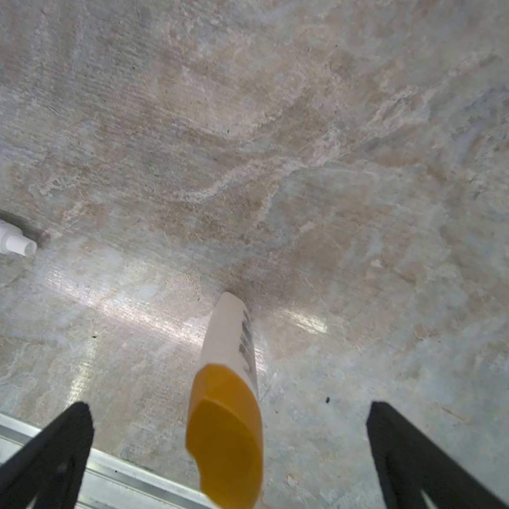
the yellow-capped bottle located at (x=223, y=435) L-R distance from jaws ... left: 4 mm
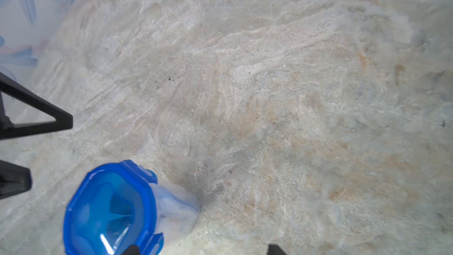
the round blue lid L-R distance from jaws ... left: 84 mm
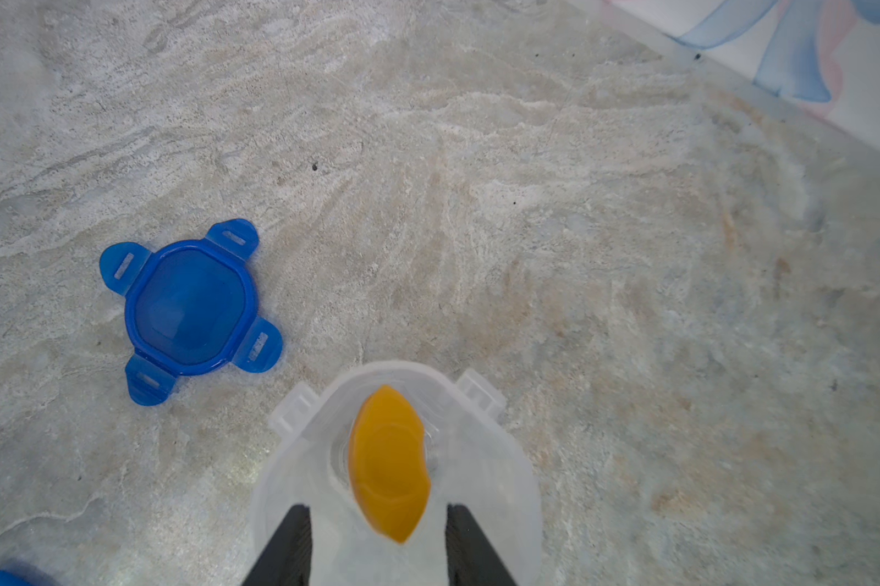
the blue lid located at (x=194, y=321) L-R distance from jaws ... left: 129 mm
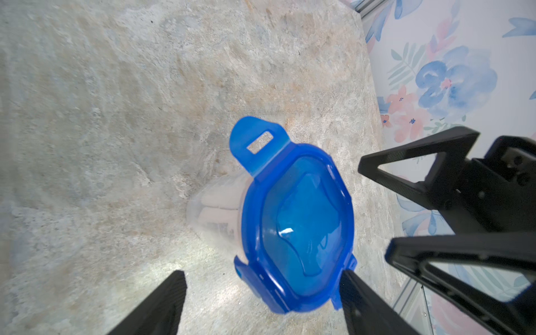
the blue lid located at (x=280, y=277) L-R distance from jaws ... right: 7 mm
